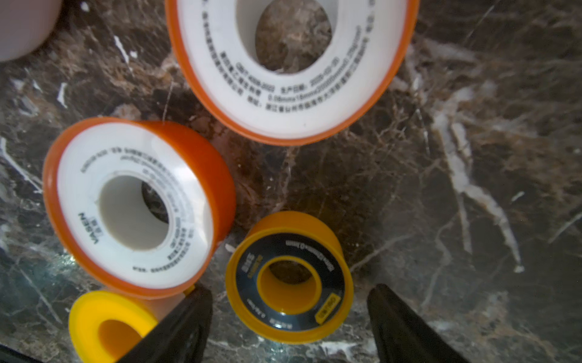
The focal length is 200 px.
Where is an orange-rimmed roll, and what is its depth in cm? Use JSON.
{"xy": [146, 256], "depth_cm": 8.8}
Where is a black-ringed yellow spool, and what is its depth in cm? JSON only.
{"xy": [294, 314], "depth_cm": 9.6}
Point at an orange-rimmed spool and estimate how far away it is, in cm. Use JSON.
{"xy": [285, 124], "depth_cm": 6.8}
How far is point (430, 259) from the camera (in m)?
0.099
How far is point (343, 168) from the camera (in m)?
0.093
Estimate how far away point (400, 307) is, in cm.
7.7
